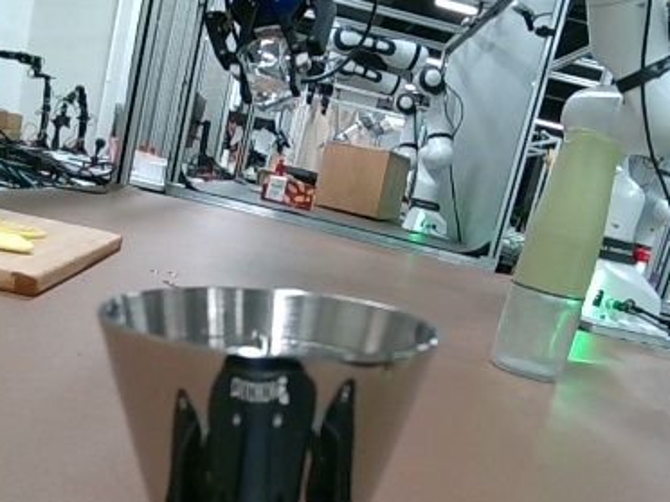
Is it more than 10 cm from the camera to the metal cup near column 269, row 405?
no
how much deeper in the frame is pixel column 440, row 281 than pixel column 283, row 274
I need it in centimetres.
36.6 cm
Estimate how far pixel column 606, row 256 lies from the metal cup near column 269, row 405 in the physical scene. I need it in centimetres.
116.0 cm
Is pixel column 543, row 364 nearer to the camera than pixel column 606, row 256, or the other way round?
pixel column 543, row 364
